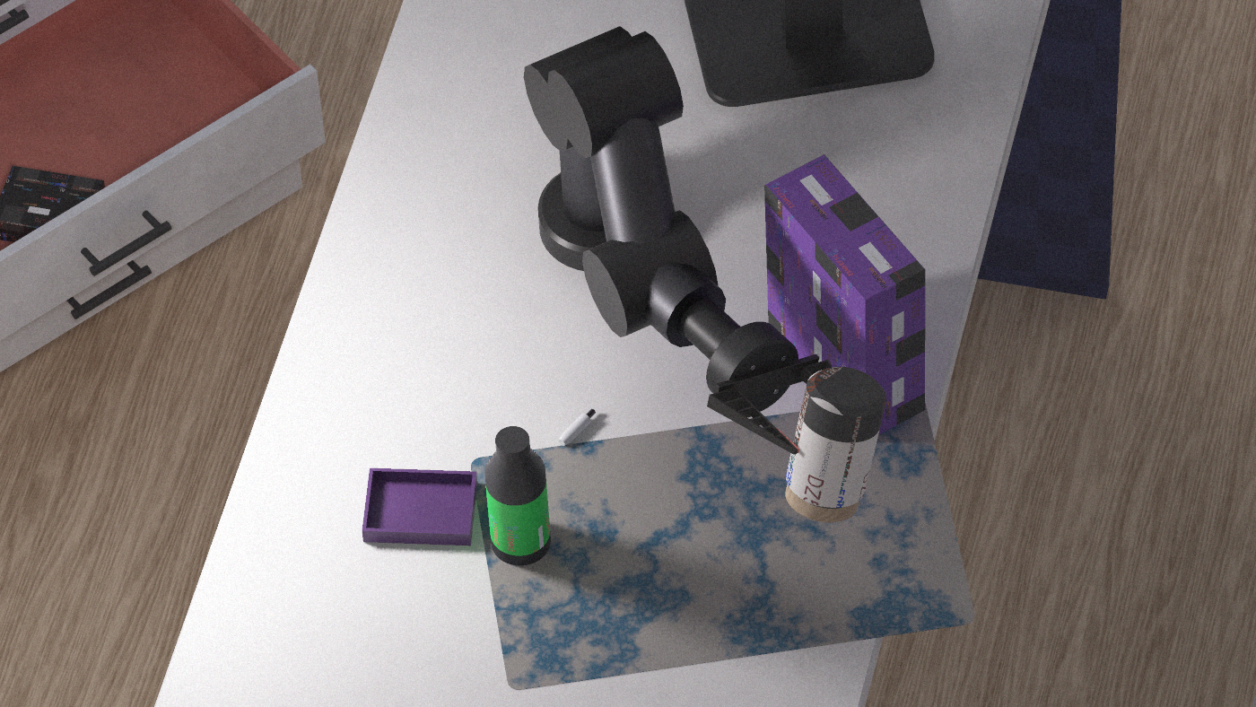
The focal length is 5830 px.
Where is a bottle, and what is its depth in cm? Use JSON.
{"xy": [517, 500], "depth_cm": 510.8}
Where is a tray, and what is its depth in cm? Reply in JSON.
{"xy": [420, 506], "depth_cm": 522.5}
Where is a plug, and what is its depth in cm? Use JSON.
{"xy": [576, 427], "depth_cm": 526.4}
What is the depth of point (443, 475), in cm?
523.3
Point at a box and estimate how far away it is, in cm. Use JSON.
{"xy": [845, 284], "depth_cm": 512.1}
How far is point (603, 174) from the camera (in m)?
5.18
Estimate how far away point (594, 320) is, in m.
5.36
